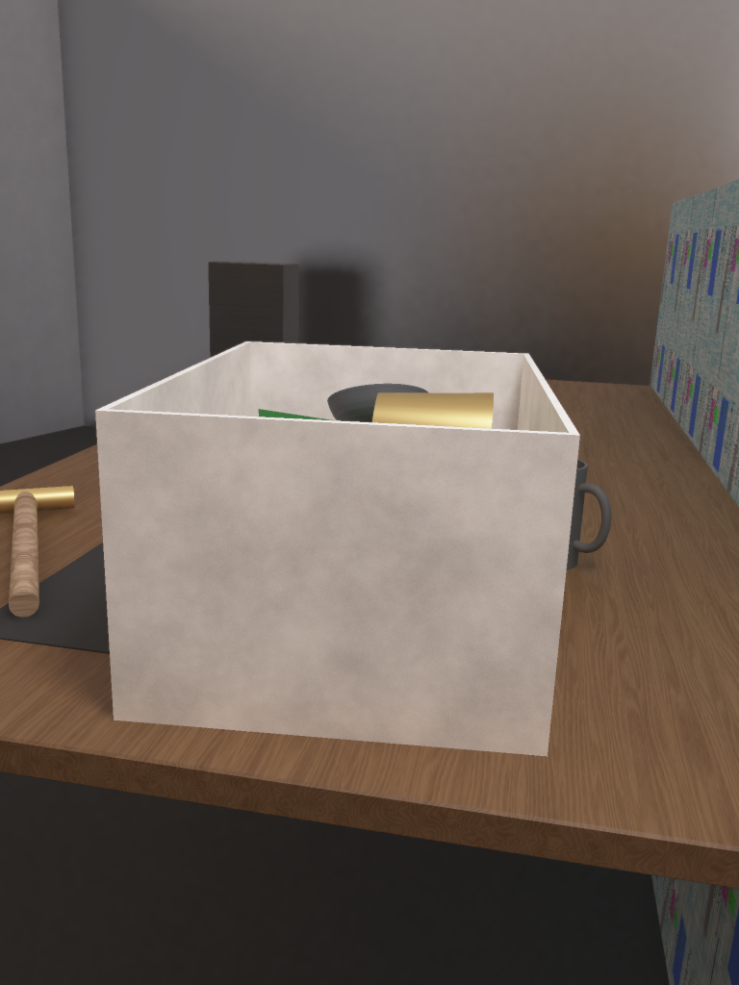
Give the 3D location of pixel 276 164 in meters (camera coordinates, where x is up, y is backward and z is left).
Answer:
(1.539, -4.048, 0.436)

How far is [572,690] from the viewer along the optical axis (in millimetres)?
664

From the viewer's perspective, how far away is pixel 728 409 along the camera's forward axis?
1.269 meters

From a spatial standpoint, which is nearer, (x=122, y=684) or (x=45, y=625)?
(x=122, y=684)

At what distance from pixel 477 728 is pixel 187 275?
13.780 feet

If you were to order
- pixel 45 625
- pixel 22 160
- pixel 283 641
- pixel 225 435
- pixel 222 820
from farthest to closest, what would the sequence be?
pixel 22 160
pixel 222 820
pixel 45 625
pixel 283 641
pixel 225 435

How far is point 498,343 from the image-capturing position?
3.731 meters

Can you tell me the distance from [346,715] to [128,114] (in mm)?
4500

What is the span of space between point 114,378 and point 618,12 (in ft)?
10.188

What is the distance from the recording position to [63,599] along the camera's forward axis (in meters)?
0.794

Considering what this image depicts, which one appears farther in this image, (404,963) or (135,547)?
(404,963)

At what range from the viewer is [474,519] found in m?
0.537

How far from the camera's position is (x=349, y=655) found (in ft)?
1.874

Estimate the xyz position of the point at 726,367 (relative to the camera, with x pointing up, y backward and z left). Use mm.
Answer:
(190, -1312, -543)

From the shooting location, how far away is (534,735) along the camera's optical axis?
22.59 inches

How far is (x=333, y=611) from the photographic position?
0.563 m

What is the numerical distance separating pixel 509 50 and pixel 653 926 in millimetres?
3181

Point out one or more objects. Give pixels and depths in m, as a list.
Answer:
- hammer (27,541): 0.868 m
